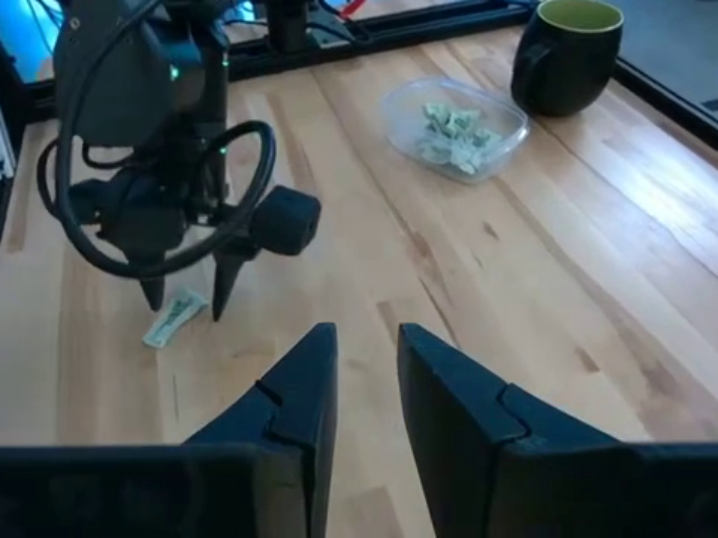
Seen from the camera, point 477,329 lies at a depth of 38.4 centimeters.
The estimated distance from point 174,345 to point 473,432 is 34.8 centimeters.
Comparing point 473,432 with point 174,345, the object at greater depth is point 174,345.
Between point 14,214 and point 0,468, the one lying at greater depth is point 14,214.
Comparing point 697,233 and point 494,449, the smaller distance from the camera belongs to point 494,449.
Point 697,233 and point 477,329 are 23.2 centimeters apart.
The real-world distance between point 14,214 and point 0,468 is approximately 56.0 centimeters.
